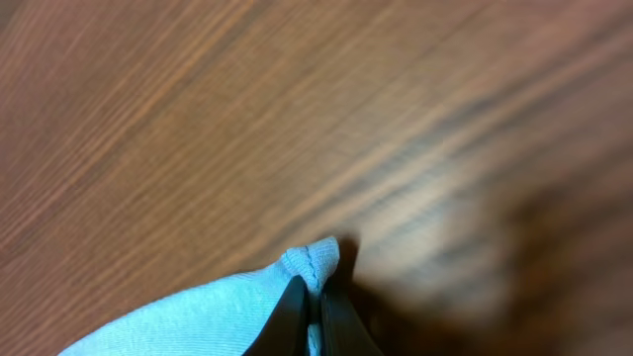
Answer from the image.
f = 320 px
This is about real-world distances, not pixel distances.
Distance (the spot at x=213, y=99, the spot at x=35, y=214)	14.4 centimeters
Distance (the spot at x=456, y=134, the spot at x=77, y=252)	18.4 centimeters
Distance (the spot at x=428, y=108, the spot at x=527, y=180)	3.2 centimeters
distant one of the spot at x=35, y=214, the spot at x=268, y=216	The spot at x=35, y=214
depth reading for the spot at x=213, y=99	13.4 centimeters
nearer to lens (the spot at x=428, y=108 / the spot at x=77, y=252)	The spot at x=428, y=108
